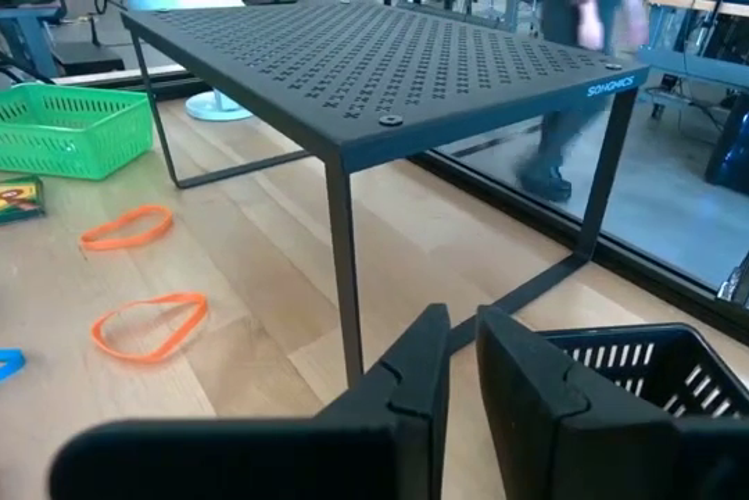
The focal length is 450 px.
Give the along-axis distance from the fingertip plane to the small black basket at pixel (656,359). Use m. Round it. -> 0.11 m.
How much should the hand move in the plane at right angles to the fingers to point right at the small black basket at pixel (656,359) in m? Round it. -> 0.11 m to the right, then 0.09 m down.
